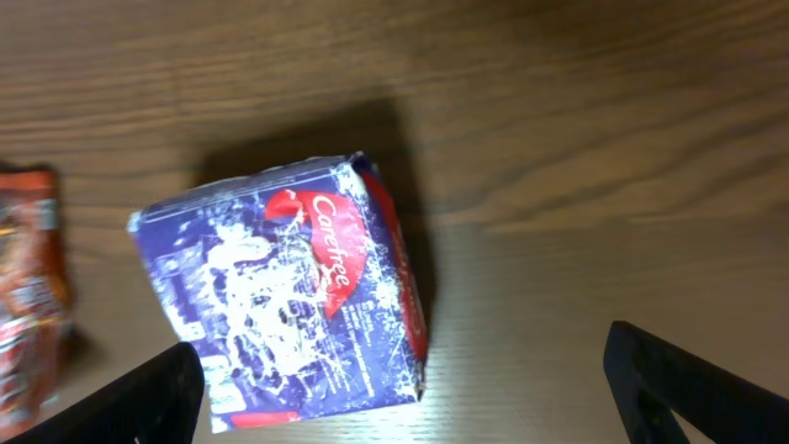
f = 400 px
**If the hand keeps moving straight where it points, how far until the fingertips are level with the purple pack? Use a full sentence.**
Moving straight along its axis, the tool tip reaches the level of the purple pack after 77mm.

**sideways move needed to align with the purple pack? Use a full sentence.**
To be in line with the purple pack, the fingertips should slide 49mm to the left.

